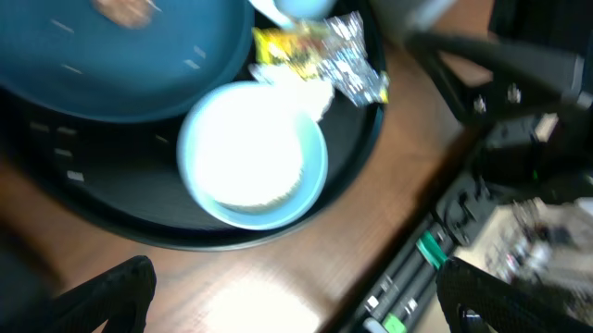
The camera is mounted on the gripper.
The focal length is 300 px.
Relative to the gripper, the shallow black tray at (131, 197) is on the left.
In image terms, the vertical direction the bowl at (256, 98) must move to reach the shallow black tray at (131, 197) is down.
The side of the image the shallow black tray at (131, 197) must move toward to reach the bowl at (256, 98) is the right.
